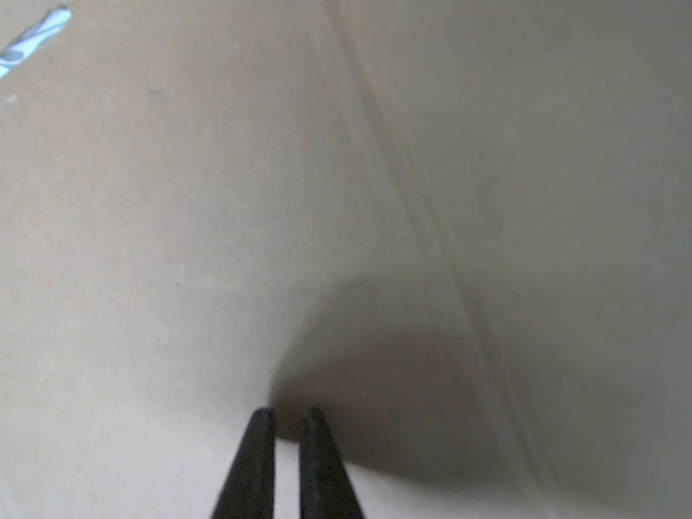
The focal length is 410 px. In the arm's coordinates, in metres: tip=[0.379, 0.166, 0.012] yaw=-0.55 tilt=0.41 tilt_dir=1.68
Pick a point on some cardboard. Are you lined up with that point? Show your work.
Cardboard: at (375, 169)
Where the gripper would land: (296, 425)
Error right in the image: about 0.017 m
Error up in the image: about 0.058 m
Image right, in the arm's axes = (cos(yaw), sin(yaw)) = (cos(-0.55), sin(-0.55)) = (0.853, -0.523)
Image up, in the arm's axes = (-sin(yaw), cos(yaw)) = (0.523, 0.853)
Move = error right * image right + error up * image up = 0.017 * (0.853, -0.523) + 0.058 * (0.523, 0.853) = (0.045, 0.041) m
New position = tip + move = (0.379, 0.166) + (0.045, 0.041) = (0.424, 0.207) m
Length of the move = sqrt(0.045^2 + 0.041^2) = 0.061 m
Lined up (within 0.02 m)? 0.061 >= 0.02, so no
